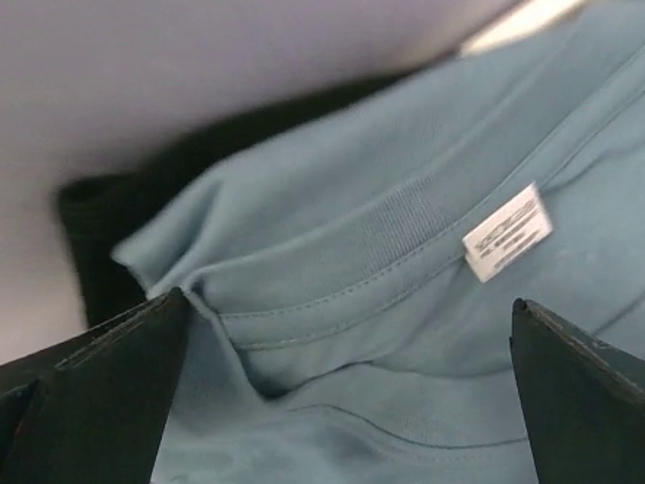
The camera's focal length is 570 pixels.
When pixel (x=174, y=79) and pixel (x=79, y=359) are compared by distance to the camera, the closer is pixel (x=79, y=359).
Seen from the camera, pixel (x=463, y=483) lies at a depth of 182 mm.
Between pixel (x=549, y=379) and pixel (x=507, y=75), the nearer to the camera turns out to be pixel (x=549, y=379).
The z-distance from the camera to pixel (x=374, y=171) is 147 mm.
The z-distance from the camera to pixel (x=79, y=350) is 106 mm.
As the crow flies, pixel (x=507, y=75) to pixel (x=79, y=359) is 121 mm.
From pixel (x=79, y=350) to pixel (x=174, y=79) it is 61 mm.
